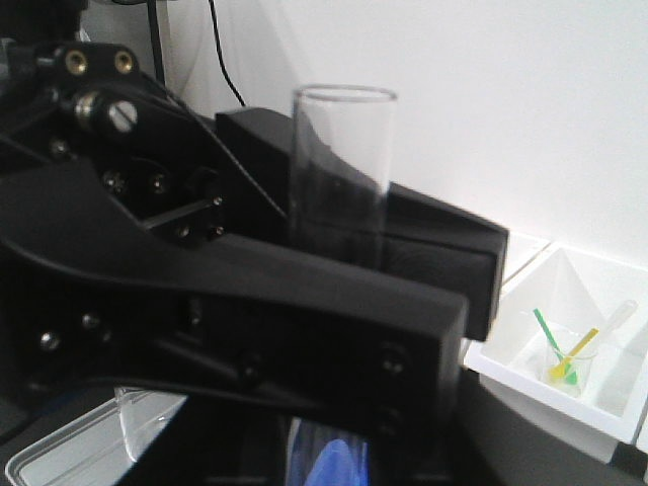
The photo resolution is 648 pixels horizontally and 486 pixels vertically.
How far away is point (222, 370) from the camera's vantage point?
3.06 inches

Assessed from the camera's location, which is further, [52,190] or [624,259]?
[624,259]

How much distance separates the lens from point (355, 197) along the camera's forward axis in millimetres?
103

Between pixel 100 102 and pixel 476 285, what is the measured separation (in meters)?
0.101

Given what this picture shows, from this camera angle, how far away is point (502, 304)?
0.531 meters

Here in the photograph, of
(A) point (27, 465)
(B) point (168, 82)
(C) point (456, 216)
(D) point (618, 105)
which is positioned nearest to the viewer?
(C) point (456, 216)

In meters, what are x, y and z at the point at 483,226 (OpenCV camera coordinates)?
(0.039, -0.001, 0.123)

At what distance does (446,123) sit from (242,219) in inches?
24.47

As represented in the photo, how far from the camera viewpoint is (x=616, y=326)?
0.618 m

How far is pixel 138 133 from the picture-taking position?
0.135 metres

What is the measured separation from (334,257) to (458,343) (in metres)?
0.038

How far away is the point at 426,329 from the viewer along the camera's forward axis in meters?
0.066

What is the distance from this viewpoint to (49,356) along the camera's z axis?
81mm

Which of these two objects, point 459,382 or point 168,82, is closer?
point 459,382

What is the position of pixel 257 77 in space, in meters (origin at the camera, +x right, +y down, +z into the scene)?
(-0.124, -0.288, 0.957)

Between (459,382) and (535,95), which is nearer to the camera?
(459,382)

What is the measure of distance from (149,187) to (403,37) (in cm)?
66.2

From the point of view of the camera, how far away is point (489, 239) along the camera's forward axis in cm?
12.0

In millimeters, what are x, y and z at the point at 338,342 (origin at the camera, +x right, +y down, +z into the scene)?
(2, 16, 70)

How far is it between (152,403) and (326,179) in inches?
15.59

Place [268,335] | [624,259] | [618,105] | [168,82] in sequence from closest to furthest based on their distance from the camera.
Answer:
[268,335] < [618,105] < [624,259] < [168,82]

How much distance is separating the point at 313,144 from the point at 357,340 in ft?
0.147

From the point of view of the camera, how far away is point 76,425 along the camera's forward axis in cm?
52.3
